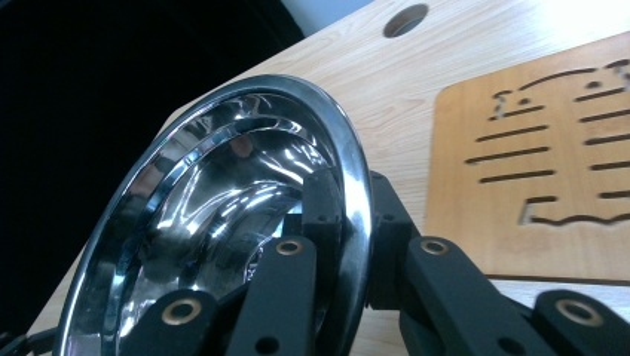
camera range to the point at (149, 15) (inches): 50
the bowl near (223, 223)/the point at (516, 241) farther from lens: bowl near (223, 223)
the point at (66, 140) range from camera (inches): 40
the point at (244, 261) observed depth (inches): 7
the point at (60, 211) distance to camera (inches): 39
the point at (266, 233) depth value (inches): 7
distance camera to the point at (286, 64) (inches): 18
